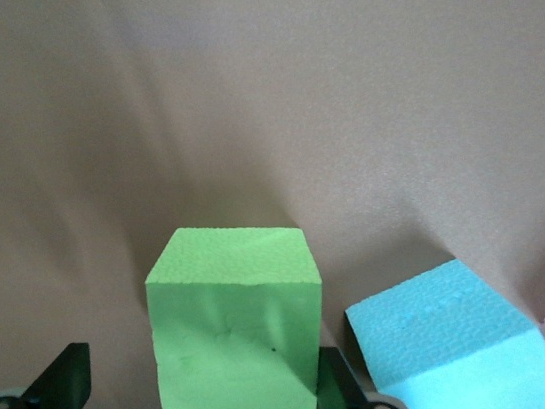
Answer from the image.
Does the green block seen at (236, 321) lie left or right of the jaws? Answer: In the photo, the green block seen at (236, 321) is found to the right of the gripper.
